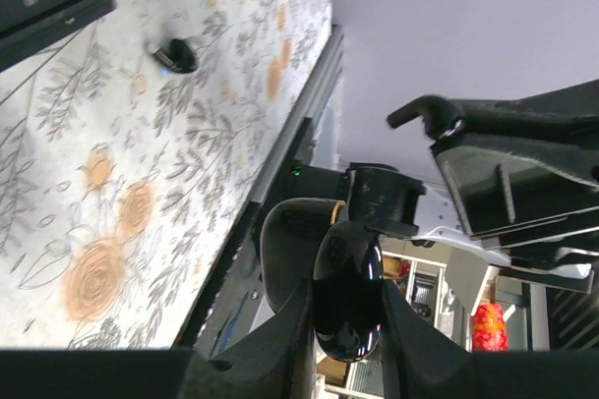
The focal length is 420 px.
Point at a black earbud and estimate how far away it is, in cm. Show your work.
Location: (173, 55)
Endpoints: (169, 43), (179, 73)
Apparent size = √((179 − 169)² + (73 − 43)²) = 32 px
Physical size ≈ 1.6 cm
Depth = focal length × physical size / apparent size = 420 × 1.6 / 32 = 21.0 cm
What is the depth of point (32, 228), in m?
0.160
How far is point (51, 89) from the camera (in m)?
0.156
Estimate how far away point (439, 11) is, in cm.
61.9
